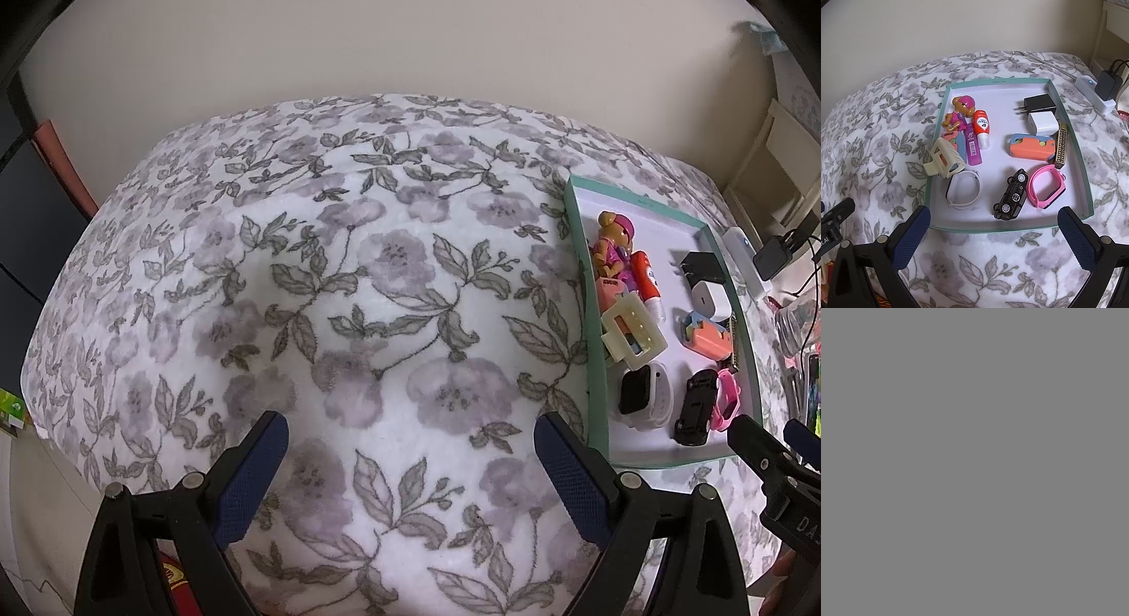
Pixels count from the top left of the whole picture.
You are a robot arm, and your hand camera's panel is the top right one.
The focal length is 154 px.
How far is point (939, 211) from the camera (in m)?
0.21
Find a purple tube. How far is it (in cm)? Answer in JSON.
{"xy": [972, 148], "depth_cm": 24.2}
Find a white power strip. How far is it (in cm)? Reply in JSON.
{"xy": [1092, 93], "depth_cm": 27.7}
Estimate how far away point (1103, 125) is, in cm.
26.1
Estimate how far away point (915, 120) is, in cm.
30.5
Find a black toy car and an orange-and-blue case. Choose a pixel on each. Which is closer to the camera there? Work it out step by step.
Black toy car: at (1012, 195), depth: about 18.4 cm
Orange-and-blue case: at (1031, 149), depth: about 22.2 cm
Compare the depths: 18.4 < 22.2
Answer: black toy car
